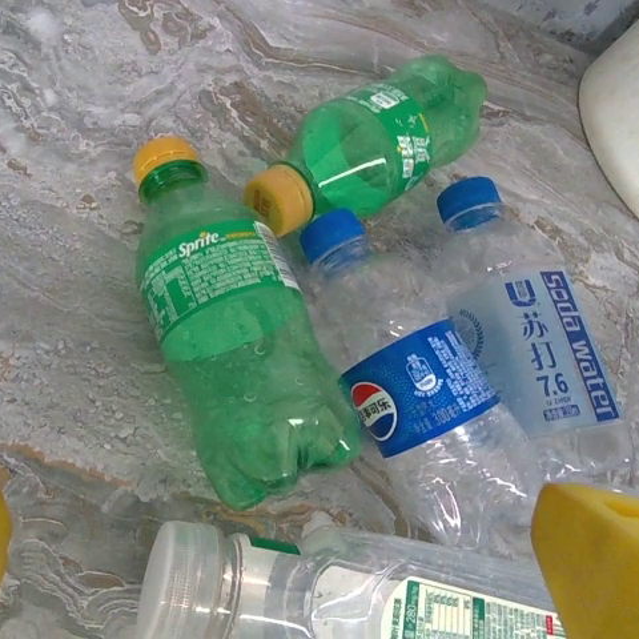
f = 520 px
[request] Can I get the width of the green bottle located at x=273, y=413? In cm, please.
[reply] A grasp on the green bottle located at x=273, y=413 requires a jaw opening of about 5.6 cm.
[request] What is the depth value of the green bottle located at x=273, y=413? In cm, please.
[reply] From the lens, the green bottle located at x=273, y=413 is about 17.5 cm away.
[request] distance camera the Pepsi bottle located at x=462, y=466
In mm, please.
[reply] The Pepsi bottle located at x=462, y=466 lies at roughly 206 mm from the camera.
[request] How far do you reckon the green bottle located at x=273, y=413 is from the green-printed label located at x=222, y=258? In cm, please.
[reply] Between the green bottle located at x=273, y=413 and the green-printed label located at x=222, y=258, the distance is 5.9 cm.
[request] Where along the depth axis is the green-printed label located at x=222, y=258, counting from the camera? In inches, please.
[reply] The distance between the lens and the green-printed label located at x=222, y=258 is 7.6 in.
